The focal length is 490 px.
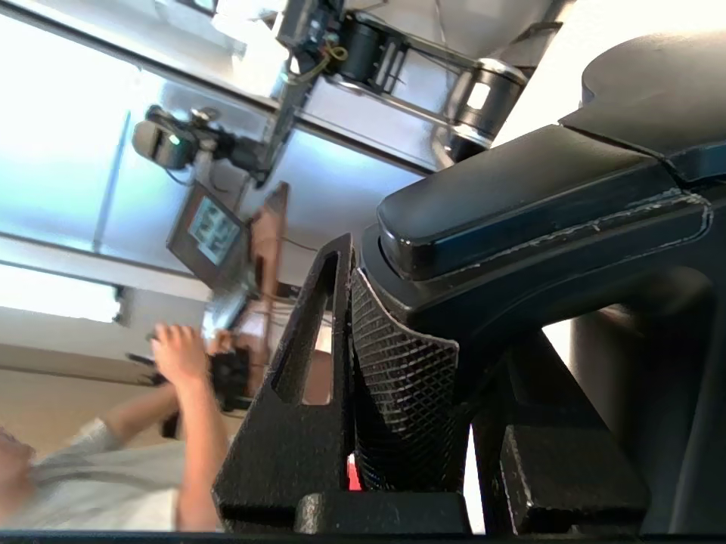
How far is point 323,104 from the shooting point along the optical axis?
1562 millimetres

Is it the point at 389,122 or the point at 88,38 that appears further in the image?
the point at 389,122

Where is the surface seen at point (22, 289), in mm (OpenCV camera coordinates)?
(-2234, 117, 3203)

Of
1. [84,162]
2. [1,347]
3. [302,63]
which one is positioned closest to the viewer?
[302,63]

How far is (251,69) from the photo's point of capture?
152.6 cm

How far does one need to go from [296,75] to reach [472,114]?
0.410 metres

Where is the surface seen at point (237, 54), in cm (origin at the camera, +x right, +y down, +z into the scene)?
(-42.2, -73.2, 165.7)

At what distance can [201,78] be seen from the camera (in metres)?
1.404

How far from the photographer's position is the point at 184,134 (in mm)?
996

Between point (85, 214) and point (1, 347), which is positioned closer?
point (85, 214)

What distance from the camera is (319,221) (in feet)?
5.827

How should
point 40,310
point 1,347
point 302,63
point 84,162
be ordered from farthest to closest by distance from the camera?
point 40,310 > point 1,347 > point 84,162 > point 302,63

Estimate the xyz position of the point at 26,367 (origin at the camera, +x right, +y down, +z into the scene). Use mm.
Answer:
(-1804, 513, 2609)

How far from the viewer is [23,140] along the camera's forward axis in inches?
52.86

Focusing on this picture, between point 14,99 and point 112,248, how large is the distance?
50.3 cm

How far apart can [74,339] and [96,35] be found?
2305 mm

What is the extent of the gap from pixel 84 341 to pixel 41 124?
6.848ft

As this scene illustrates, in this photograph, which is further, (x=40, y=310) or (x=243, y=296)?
(x=40, y=310)

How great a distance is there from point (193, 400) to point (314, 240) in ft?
3.156

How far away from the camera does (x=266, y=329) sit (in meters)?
1.119

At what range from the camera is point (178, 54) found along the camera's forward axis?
1429 millimetres

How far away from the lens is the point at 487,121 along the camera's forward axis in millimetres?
1124

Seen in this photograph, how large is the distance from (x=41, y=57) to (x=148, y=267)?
696mm
